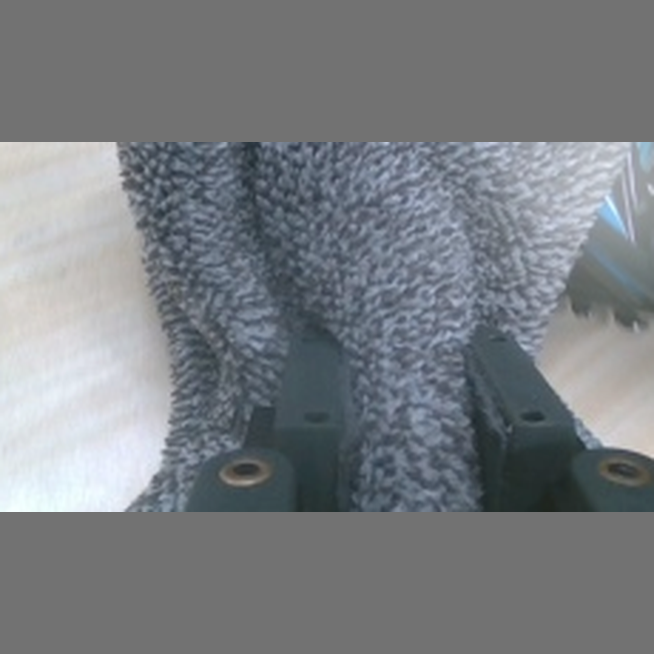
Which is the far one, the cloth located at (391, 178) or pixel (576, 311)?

Pixel (576, 311).

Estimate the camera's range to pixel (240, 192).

8.9 centimetres.

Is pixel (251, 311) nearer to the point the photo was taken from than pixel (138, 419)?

Yes.

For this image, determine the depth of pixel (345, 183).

8.7 centimetres.

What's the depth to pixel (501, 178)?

9.1 centimetres.

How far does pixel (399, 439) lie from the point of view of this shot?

7.5 centimetres.

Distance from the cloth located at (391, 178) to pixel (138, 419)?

6.6 centimetres.

